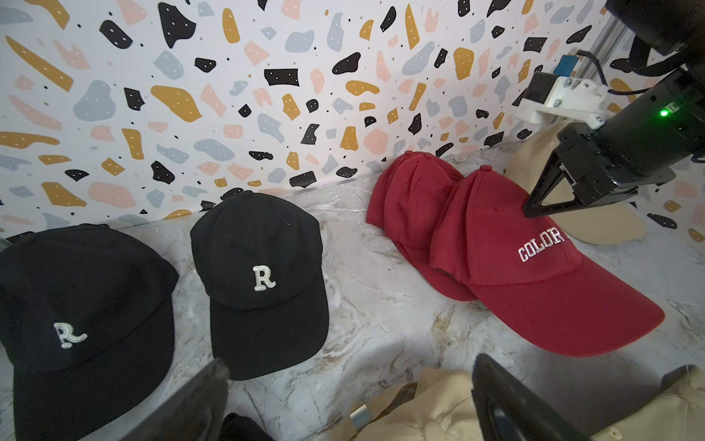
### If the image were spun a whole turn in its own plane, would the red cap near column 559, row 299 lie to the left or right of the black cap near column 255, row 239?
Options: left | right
right

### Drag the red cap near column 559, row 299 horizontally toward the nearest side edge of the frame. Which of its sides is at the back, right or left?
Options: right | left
left

